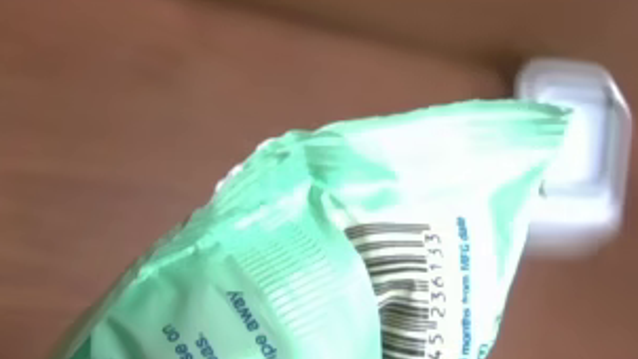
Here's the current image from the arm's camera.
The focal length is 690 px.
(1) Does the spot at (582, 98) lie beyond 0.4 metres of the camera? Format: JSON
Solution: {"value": true}
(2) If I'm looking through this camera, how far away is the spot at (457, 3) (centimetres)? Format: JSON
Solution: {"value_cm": 56.8}
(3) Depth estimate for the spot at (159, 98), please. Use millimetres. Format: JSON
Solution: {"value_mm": 535}
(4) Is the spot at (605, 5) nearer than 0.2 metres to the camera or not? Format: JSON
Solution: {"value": false}
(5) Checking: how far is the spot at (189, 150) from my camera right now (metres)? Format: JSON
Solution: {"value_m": 0.527}
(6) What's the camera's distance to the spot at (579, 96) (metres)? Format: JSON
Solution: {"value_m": 0.544}
